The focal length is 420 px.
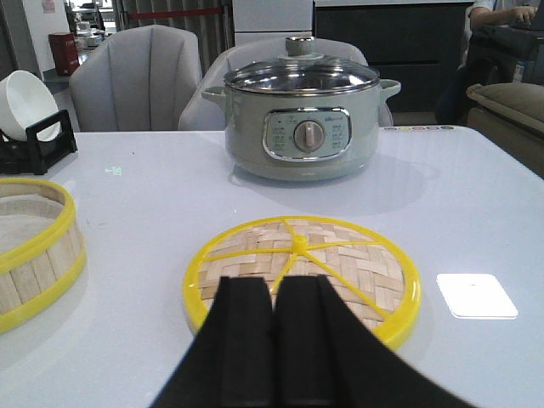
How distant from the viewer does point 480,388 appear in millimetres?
300

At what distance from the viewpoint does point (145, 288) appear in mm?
414

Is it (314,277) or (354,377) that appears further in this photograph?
(314,277)

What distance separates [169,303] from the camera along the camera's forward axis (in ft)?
1.291

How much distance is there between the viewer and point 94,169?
706 millimetres

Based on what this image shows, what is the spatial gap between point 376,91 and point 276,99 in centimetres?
15.5

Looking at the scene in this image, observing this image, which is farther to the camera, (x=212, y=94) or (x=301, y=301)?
(x=212, y=94)

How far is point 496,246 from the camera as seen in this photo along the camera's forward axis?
463mm

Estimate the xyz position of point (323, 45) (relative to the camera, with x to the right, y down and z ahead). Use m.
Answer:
(0.131, -0.357, 1.011)

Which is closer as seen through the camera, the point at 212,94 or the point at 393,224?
the point at 393,224

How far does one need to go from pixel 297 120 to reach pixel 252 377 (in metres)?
0.494

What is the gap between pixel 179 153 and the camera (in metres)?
0.764

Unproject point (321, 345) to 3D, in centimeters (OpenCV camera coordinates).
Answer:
(1.1, 3.2, 8.8)

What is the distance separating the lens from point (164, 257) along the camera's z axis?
0.461m

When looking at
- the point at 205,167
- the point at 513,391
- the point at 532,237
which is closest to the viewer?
the point at 513,391

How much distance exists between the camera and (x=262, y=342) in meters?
0.089

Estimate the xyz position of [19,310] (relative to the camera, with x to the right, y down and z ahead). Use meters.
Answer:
(-0.217, 0.102, 0.369)

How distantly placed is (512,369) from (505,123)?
130.1cm

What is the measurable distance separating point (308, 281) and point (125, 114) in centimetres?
155.1

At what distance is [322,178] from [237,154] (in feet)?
0.431

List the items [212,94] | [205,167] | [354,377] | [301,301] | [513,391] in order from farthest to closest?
1. [205,167]
2. [212,94]
3. [513,391]
4. [301,301]
5. [354,377]

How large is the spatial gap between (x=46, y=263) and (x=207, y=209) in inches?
8.59

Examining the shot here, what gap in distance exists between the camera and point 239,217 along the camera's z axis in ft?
1.774
